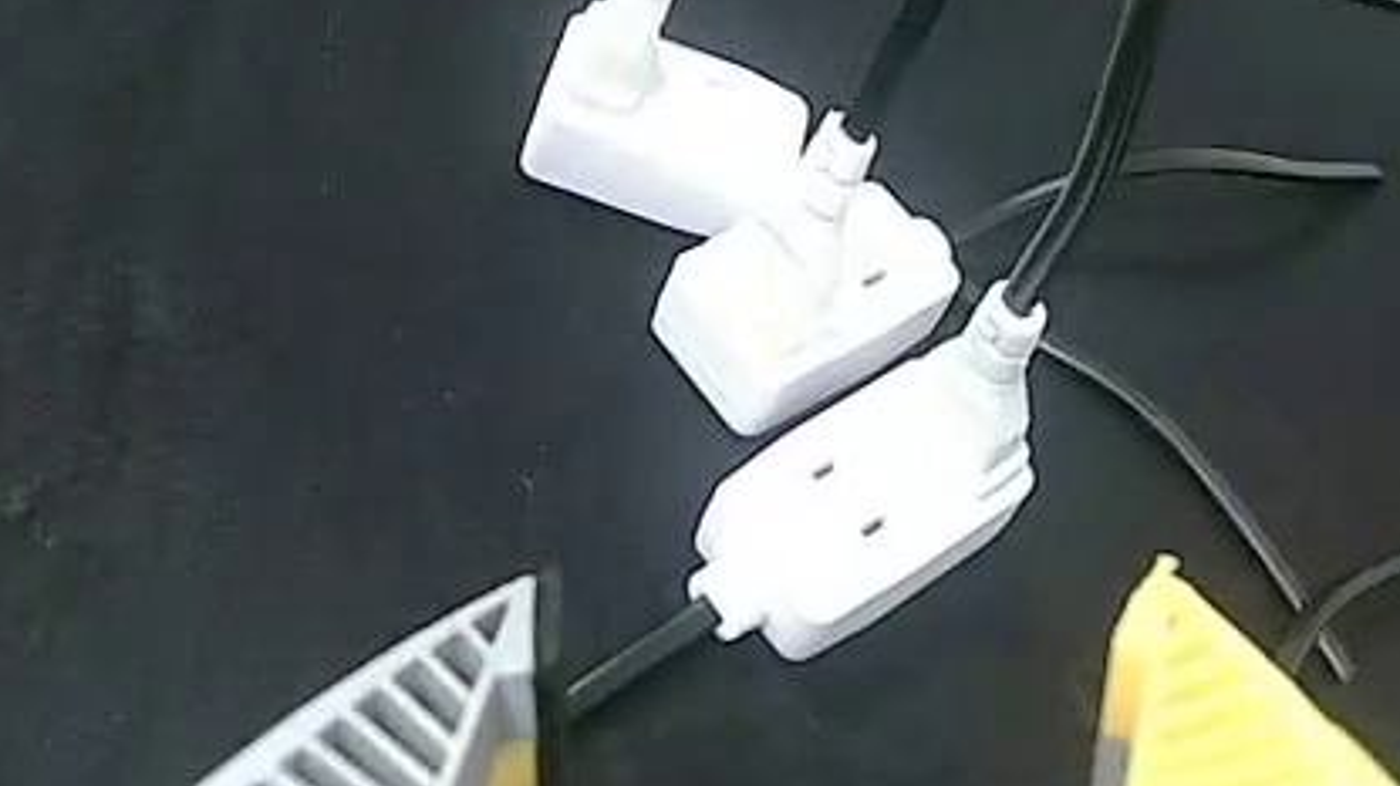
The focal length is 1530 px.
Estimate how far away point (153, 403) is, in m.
0.238
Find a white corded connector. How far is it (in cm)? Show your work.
Pixel: (909, 477)
Edge pixels: (717, 608), (1028, 388)
Apparent size = sqrt((1028 - 717)^2 + (608 - 388)^2) = 381 px
Actual size ≈ 5.7 cm
Depth = focal length * actual size / apparent size = 1530 * 5.7 / 381 = 22.9 cm
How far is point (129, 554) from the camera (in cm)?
22.4
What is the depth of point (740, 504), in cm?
23.2
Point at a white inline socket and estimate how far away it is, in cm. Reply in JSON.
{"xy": [780, 312], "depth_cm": 25.0}
